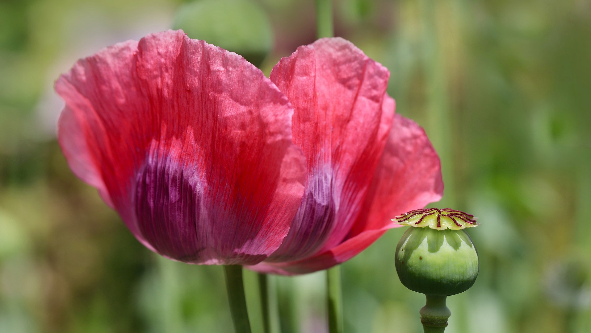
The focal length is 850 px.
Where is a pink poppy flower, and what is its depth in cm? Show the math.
Location: (245, 152)
Opposite edges: (58, 122), (439, 184)
Size in the image = sqrt((439 - 58)^2 + (184 - 122)^2) = 386 px
Actual size: about 10.6 cm
Depth = focal length * actual size / size in the image = 850 * 10.6 / 386 = 23.3 cm
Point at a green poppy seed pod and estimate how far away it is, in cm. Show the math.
Location: (437, 261)
Opposite edges: (396, 255), (477, 267)
Size in the image = sqrt((477 - 396)^2 + (267 - 255)^2) = 82 px
Actual size: about 1.9 cm
Depth = focal length * actual size / size in the image = 850 * 1.9 / 82 = 19.7 cm
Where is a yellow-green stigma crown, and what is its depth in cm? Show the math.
Location: (437, 219)
Opposite edges: (392, 218), (479, 223)
Size in the image = sqrt((479 - 392)^2 + (223 - 218)^2) = 87 px
Actual size: about 2.0 cm
Depth = focal length * actual size / size in the image = 850 * 2.0 / 87 = 19.5 cm
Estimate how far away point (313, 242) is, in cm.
24.0
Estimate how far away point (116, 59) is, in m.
0.232
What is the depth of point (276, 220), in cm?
22.7
